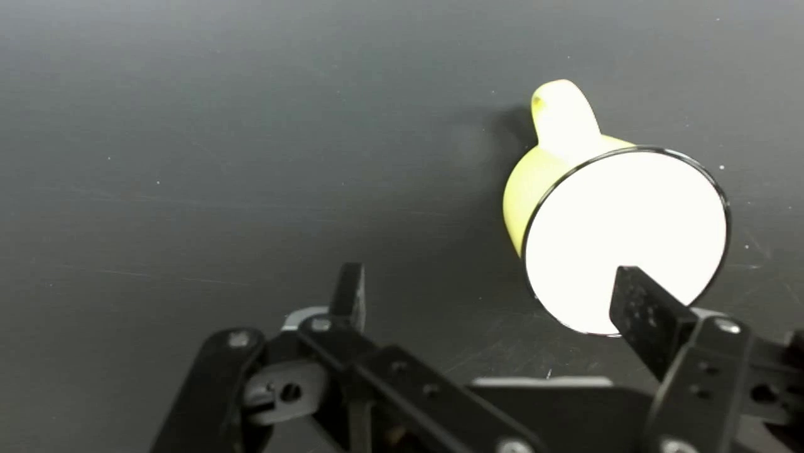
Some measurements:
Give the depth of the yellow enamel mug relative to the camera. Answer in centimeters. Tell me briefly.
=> 20.6 cm or so.
